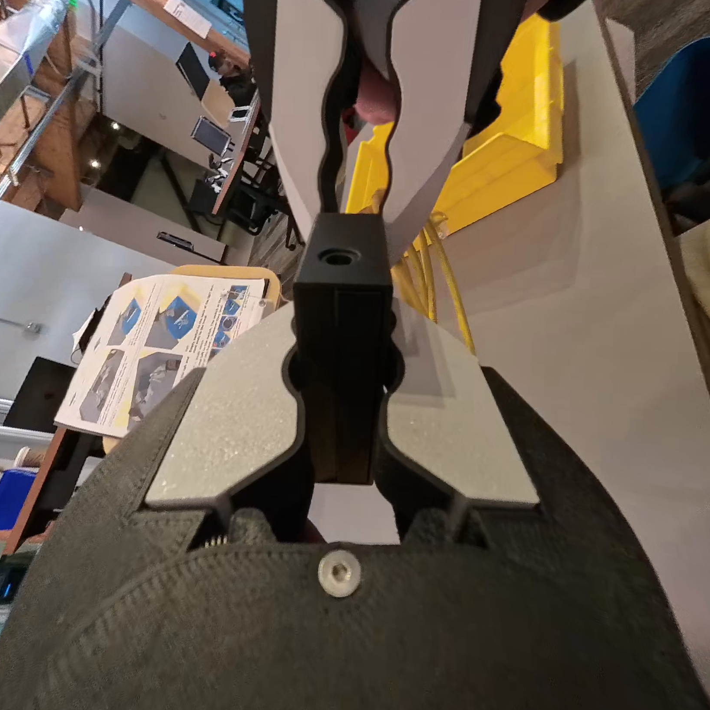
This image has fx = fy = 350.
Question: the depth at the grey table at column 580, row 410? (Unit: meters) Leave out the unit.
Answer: 0.296

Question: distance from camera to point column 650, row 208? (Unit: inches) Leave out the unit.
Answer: 11.3

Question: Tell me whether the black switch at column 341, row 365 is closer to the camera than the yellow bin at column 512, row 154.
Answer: yes

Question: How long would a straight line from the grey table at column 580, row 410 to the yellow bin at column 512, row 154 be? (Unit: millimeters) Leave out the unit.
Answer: 242

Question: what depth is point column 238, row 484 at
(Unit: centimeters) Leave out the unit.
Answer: 6.5

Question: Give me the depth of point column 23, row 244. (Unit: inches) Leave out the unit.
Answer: 150.4

